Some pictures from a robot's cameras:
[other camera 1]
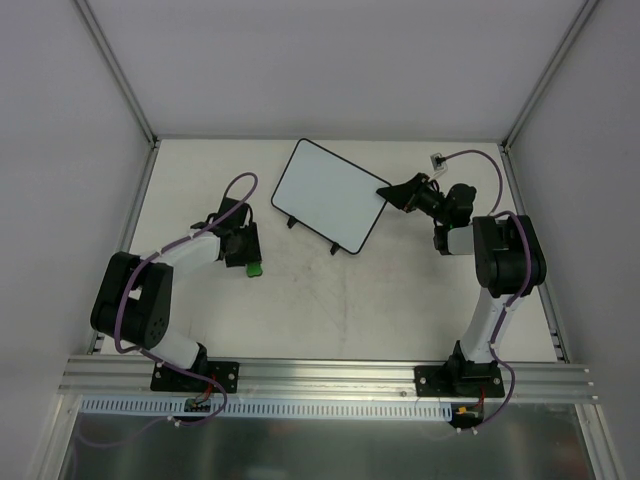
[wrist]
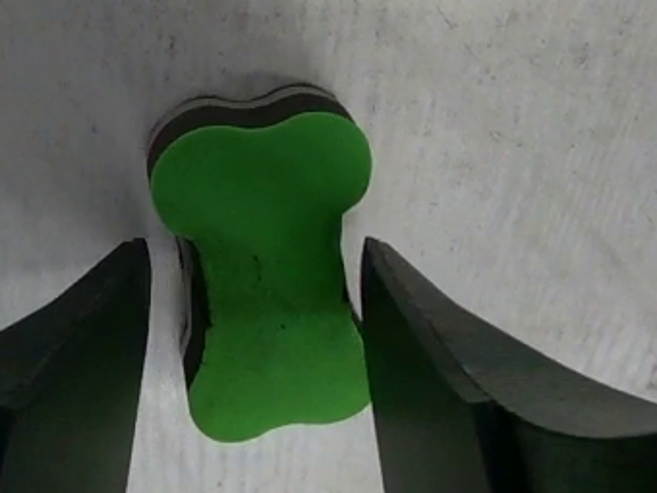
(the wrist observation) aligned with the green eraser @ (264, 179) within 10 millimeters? No
